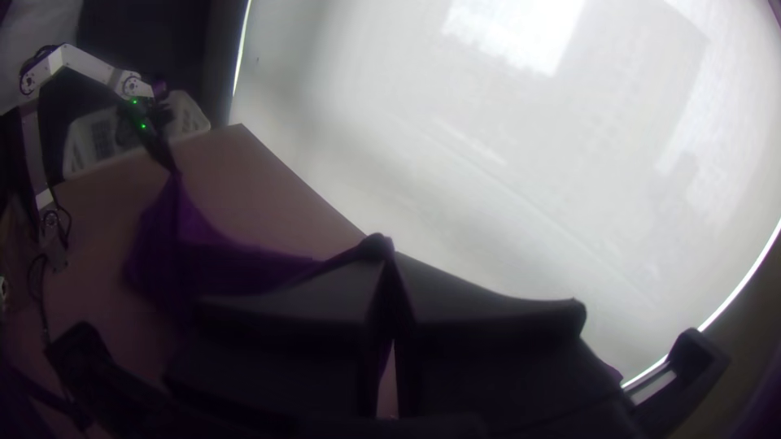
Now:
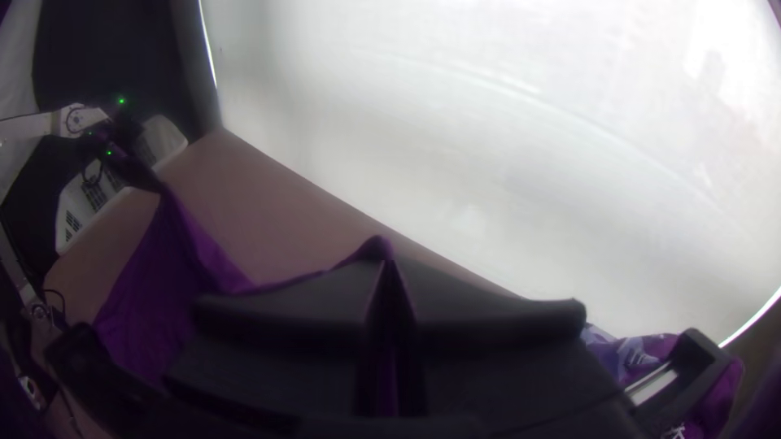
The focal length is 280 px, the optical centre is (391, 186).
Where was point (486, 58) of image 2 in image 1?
[458, 139]
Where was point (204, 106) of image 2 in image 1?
[216, 97]
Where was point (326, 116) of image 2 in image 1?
[334, 144]
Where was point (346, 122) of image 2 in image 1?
[349, 153]
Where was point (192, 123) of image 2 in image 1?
hidden
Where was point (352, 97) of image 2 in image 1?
[360, 138]
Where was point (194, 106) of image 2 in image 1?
[204, 92]
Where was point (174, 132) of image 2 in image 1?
[198, 113]
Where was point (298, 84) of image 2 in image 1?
[319, 114]
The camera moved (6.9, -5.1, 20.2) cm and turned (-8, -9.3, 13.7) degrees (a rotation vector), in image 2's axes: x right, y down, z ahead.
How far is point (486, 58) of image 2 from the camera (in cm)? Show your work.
In image 1: (458, 139)
Lens distortion: too large to triangulate
Depth by eye ≈ 33.7 cm
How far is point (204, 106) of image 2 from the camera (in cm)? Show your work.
In image 1: (216, 97)
Lens distortion: too large to triangulate
Depth by eye ≈ 106.7 cm
